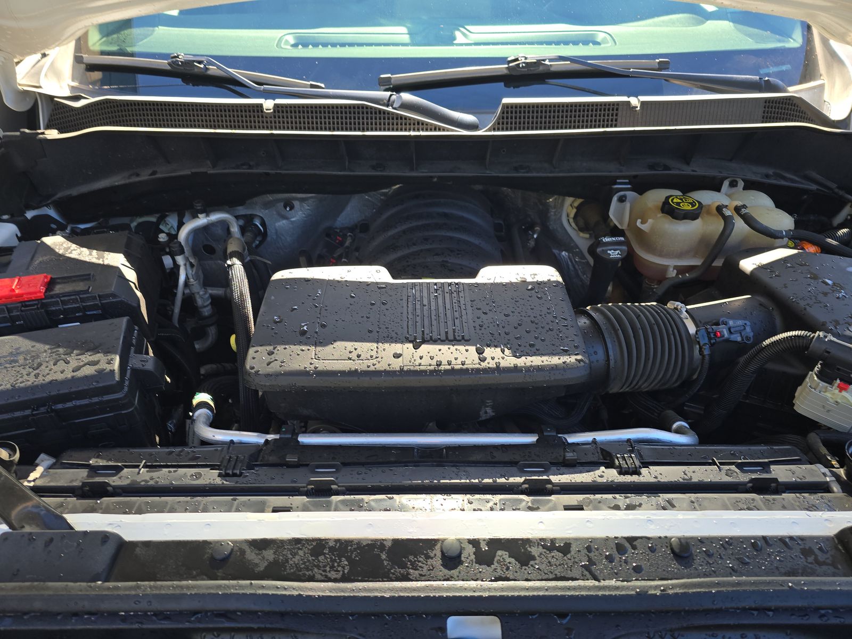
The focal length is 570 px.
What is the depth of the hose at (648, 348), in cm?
81.5
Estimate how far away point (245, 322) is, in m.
0.853
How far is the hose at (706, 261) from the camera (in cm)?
89.9
